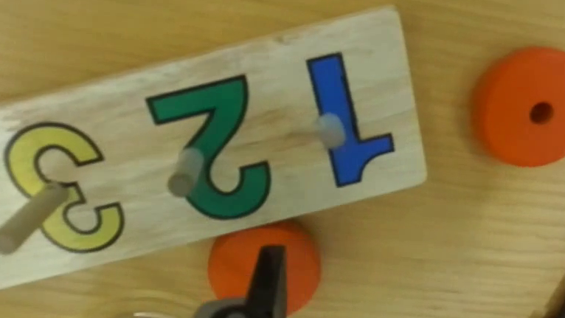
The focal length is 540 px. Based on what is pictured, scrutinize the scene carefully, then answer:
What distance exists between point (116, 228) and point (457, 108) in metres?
0.11

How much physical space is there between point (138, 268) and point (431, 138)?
107 mm

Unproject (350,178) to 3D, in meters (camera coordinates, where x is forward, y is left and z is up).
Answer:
(0.165, -0.021, -0.006)

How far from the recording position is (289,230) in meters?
0.17

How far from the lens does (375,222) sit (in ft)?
0.59

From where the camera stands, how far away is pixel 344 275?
187mm

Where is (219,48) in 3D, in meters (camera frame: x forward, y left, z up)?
(0.155, 0.017, 0.031)

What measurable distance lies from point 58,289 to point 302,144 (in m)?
0.10

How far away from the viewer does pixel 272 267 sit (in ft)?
0.46

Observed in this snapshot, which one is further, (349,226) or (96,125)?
(349,226)

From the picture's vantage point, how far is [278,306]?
131 mm

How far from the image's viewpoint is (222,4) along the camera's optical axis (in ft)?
0.51

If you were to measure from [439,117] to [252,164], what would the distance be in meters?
0.06

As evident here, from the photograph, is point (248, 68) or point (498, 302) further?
point (498, 302)

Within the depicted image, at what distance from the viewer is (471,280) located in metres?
0.19

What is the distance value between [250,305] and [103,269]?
0.09 metres

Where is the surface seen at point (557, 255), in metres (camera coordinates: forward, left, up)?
(0.184, -0.098, -0.034)

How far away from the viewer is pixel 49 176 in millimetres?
165

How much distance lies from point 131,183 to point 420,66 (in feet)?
0.30

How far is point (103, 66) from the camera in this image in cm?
16.2

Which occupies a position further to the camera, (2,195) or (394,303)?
(394,303)
